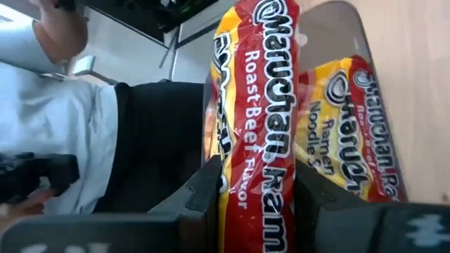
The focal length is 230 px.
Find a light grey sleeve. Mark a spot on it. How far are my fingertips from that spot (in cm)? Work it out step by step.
Where the fingertips would meet: pixel (247, 166), depth ≈ 10.9 cm
Light grey sleeve: pixel (22, 53), depth ≈ 46.1 cm
Forward = object depth - fingertip depth = 46.1 - 10.9 = 35.2 cm
Right of the fingertips ≈ -42.4 cm
Down from the fingertips ≈ -16.8 cm
Total distance = √(forward² + right² + down²) = √(35.2² + (-42.4)² + (-16.8)²) = 57.6 cm
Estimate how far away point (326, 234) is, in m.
0.05
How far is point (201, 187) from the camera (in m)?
0.07
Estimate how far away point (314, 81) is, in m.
0.16
